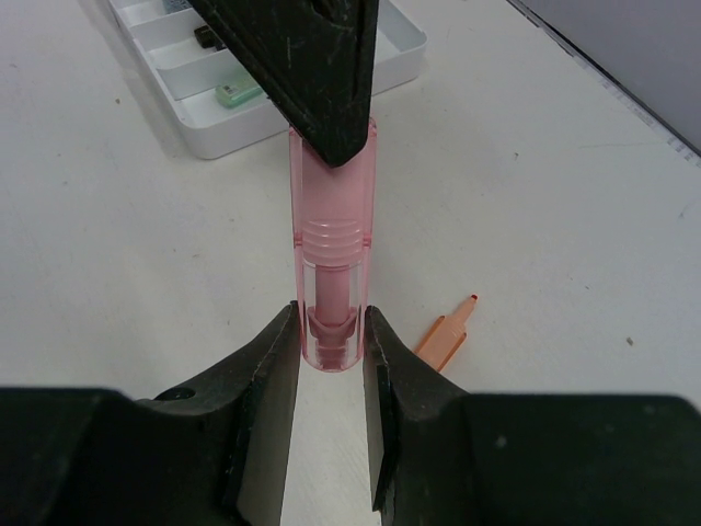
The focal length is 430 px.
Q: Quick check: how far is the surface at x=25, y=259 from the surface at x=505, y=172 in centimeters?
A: 43.9 cm
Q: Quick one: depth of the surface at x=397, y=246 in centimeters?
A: 38.3 cm
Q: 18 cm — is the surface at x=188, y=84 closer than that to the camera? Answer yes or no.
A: No
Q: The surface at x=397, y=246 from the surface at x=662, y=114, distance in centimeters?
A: 36.5 cm
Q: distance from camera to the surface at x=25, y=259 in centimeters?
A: 34.8 cm
